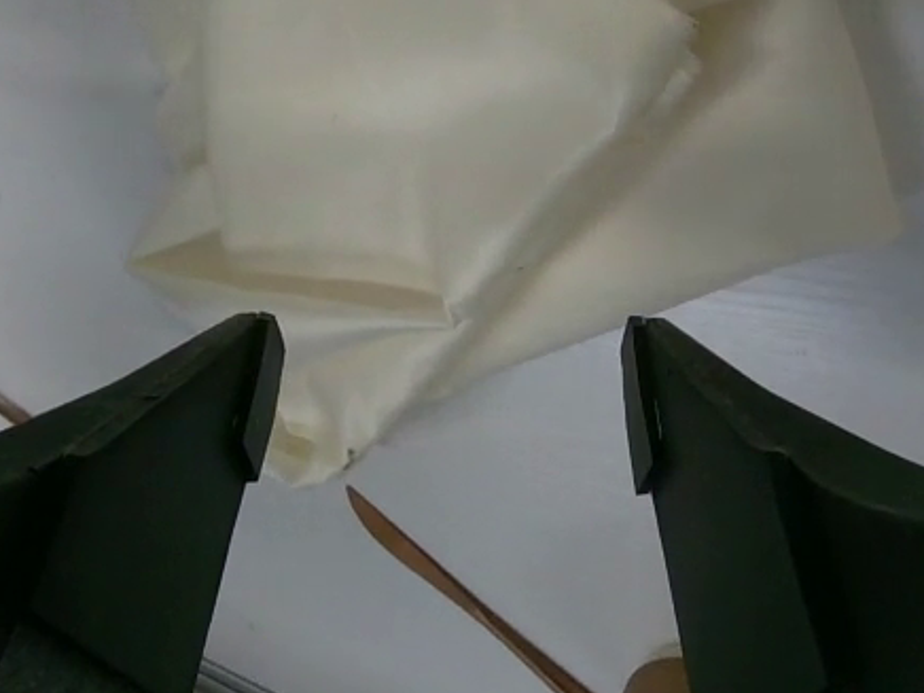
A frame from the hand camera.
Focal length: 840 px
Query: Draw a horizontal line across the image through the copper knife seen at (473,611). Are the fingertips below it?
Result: No.
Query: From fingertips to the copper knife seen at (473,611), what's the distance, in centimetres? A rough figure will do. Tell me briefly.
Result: The copper knife seen at (473,611) is located 23 centimetres from the end effector's fingertips.
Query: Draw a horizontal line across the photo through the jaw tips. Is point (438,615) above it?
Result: No.
